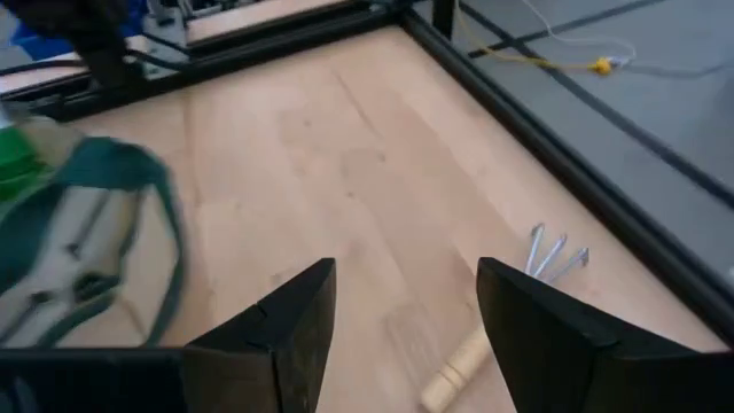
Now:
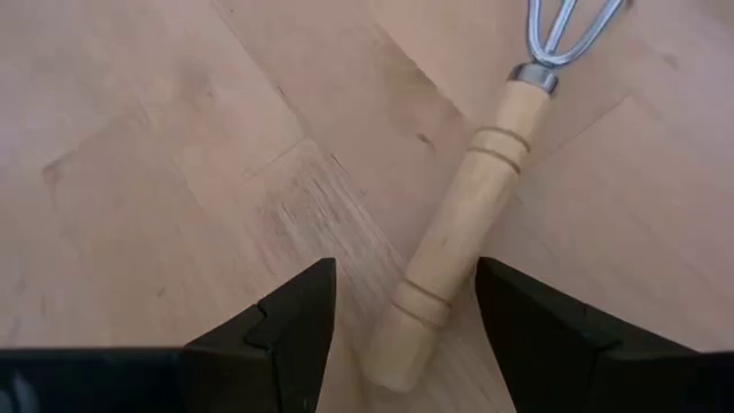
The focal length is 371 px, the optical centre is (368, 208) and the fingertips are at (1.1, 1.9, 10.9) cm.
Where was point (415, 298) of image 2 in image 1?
[450, 372]
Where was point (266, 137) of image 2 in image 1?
[389, 286]
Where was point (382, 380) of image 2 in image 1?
[426, 399]
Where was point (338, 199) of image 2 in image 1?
[422, 325]
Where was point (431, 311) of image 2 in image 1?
[457, 380]
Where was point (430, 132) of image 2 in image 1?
[472, 302]
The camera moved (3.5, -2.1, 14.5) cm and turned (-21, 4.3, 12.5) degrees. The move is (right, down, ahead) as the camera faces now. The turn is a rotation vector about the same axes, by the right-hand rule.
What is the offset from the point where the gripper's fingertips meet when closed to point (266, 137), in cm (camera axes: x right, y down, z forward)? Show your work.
In image 1: (389, 286)
Lens distortion: small
With the camera's turn undone = (389, 286) rotated by (21, -4.3, -12.5) degrees = (362, 146)
Shift in x = 362 - 266 = 96 px
Pixels from centre = 362 - 368 = -6 px
Depth = (focal length * move right - pixels from centre * move ahead) / shift = (371 * 3.5 - (-6) * 14.5) / 96 = (1298.5 - (-87)) / 96 = 1385.5 / 96 = 14.4 cm
Right of the camera = (x - centre x) * depth / focal length = (266 - 368) * 14.4 / 371 = -4.0 cm
Down from the camera = (y - centre y) * depth / focal length = (137 - 208) * 14.4 / 371 = -2.8 cm
From the fingertips = (right, down, depth) - fingertips = (-4.0, -2.8, 14.4) - (1.1, 1.9, 10.9) = (-5.1, -4.7, 3.5) cm
Is that point where the fingertips would close? no
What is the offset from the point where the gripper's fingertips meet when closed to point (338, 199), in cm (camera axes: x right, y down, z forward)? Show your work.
In image 1: (422, 325)
Lens distortion: small
With the camera's turn undone = (422, 325) rotated by (21, -4.3, -12.5) degrees = (401, 175)
Shift in x = 401 - 338 = 63 px
Pixels from centre = 401 - 368 = 33 px
Depth = (focal length * move right - pixels from centre * move ahead) / shift = (371 * 3.5 - 33 * 14.5) / 63 = (1298.5 - 478.5) / 63 = 820 / 63 = 13.0 cm
Right of the camera = (x - centre x) * depth / focal length = (338 - 368) * 13.0 / 371 = -1.1 cm
Down from the camera = (y - centre y) * depth / focal length = (199 - 208) * 13.0 / 371 = -0.3 cm
From the fingertips = (right, down, depth) - fingertips = (-1.1, -0.3, 13.0) - (1.1, 1.9, 10.9) = (-2.2, -2.2, 2.1) cm
Is that point where the fingertips would close? no
